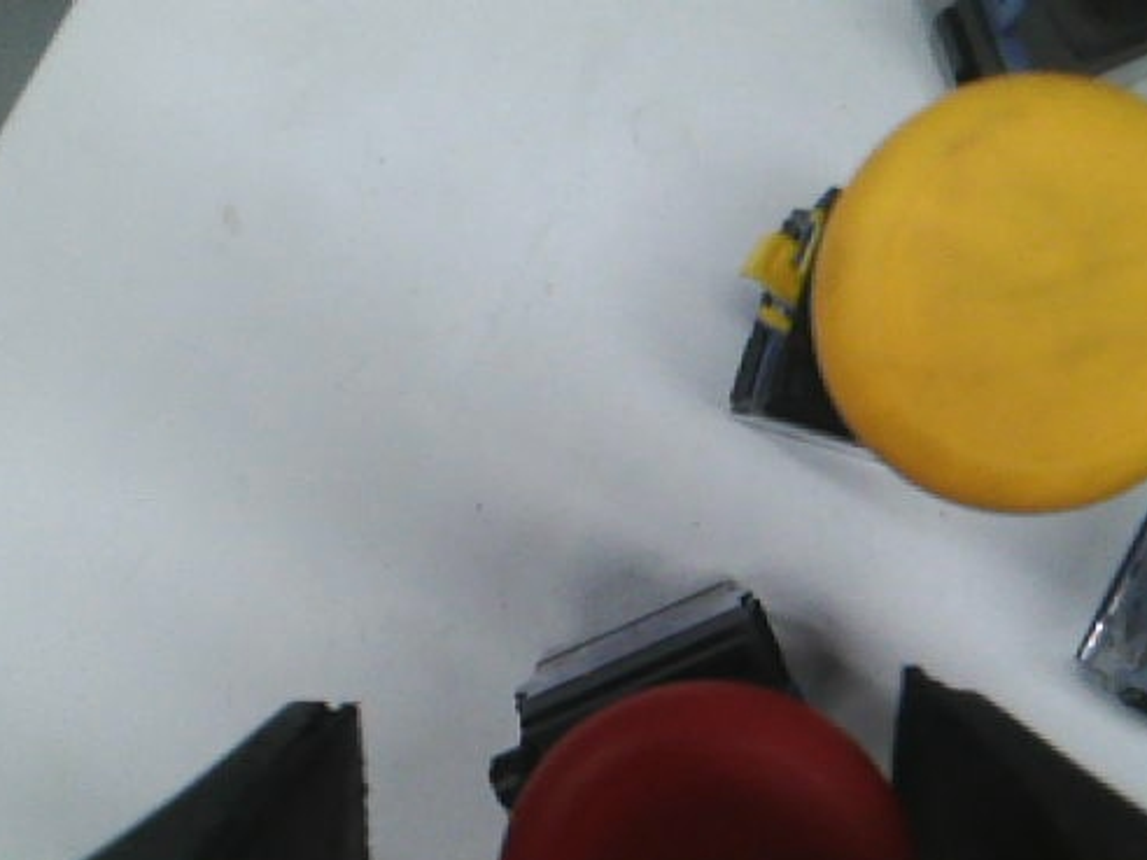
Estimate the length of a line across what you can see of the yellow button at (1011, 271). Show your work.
True size ≈ 3.8 cm
Edges: (921, 487), (1092, 81)
Size in pixels = sqrt((1092 - 921)^2 + (487 - 81)^2) = 441 px
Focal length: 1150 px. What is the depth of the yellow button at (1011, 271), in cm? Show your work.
Depth = focal length * true size / size in pixels = 1150 * 3.8 / 441 = 9.9 cm
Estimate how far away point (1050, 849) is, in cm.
8.4
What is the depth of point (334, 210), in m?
0.176
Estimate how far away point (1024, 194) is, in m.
0.101
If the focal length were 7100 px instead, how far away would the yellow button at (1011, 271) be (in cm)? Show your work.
Depth = focal length * true size / size in pixels = 7100 * 3.8 / 441 = 61.2 cm
